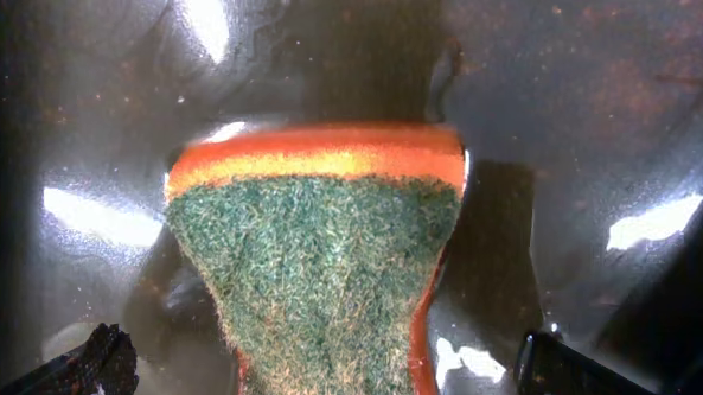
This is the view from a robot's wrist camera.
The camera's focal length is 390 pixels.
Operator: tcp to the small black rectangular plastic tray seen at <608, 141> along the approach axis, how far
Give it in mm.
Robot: 8
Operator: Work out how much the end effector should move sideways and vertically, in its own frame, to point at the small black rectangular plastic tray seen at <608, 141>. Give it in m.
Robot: 0.061 to the right, then 0.051 up
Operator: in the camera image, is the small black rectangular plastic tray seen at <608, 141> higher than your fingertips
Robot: yes
